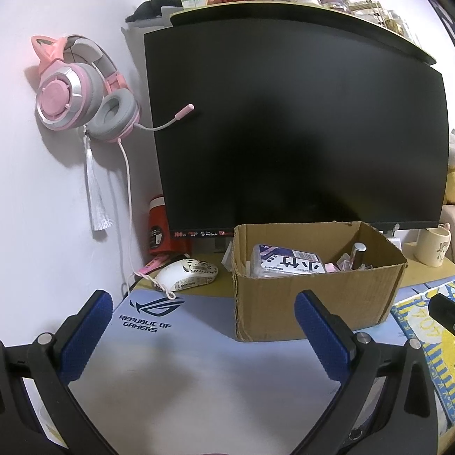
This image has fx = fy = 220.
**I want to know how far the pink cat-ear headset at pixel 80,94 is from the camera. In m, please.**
~0.182m

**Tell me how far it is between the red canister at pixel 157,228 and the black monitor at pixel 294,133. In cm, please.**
~34.8cm

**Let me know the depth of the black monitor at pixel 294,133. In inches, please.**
~10.6in

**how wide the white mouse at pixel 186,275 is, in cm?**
~5.4cm

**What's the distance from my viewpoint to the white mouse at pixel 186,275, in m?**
~0.367m

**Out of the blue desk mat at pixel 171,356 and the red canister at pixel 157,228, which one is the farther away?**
the red canister

